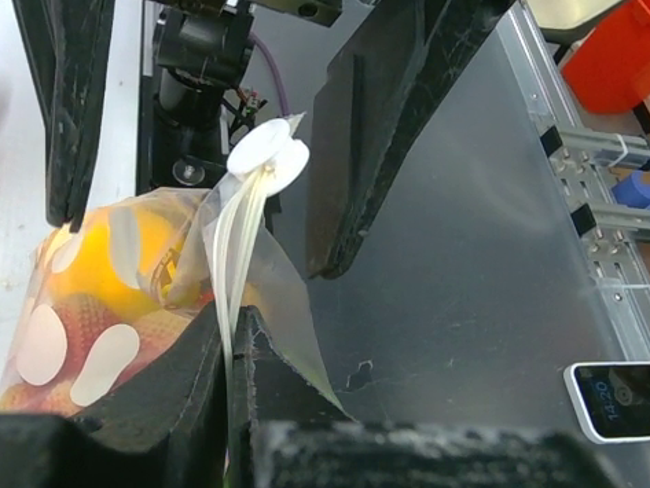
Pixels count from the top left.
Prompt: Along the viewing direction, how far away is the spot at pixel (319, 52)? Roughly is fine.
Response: Roughly 73cm from the viewpoint.

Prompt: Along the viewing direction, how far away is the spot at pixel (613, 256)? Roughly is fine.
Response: Roughly 74cm from the viewpoint.

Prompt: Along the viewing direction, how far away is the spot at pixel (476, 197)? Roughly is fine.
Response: Roughly 70cm from the viewpoint.

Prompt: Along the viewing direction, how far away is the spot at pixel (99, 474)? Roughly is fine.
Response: Roughly 4cm from the viewpoint.

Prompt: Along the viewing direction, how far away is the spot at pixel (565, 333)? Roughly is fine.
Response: Roughly 65cm from the viewpoint.

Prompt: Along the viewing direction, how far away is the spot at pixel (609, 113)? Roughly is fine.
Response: Roughly 251cm from the viewpoint.

